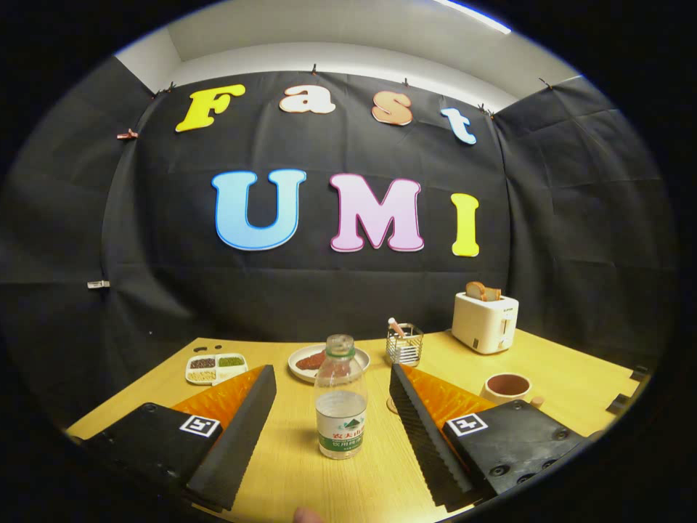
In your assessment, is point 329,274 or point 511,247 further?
point 511,247

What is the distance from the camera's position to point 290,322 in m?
0.716

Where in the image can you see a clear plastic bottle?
[340,398]

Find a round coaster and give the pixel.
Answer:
[390,404]

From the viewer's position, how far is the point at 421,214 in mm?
856

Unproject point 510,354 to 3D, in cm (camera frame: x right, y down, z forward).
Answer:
(44.8, 28.3, 49.0)

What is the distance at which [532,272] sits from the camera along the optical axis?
0.930 meters

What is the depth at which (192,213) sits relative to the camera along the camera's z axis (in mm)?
651

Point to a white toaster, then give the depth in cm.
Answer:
[486,321], 53.2 cm

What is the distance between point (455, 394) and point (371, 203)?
770 mm

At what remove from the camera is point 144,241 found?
611 millimetres

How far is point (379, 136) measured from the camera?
2.738 feet

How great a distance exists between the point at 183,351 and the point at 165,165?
751mm

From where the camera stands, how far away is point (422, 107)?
916mm

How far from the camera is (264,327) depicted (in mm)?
700

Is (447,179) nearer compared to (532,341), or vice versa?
(532,341)

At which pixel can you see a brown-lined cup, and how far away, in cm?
(507,387), 25.3 cm

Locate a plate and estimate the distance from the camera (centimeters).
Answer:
(300, 375), 44.1 centimeters

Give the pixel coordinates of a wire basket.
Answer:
[404,344]

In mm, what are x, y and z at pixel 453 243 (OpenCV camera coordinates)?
(423, -85, 893)

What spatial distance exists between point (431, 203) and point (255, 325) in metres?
0.821

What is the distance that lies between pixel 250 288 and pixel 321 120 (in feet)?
2.502

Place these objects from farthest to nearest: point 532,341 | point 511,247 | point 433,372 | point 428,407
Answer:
1. point 511,247
2. point 532,341
3. point 433,372
4. point 428,407
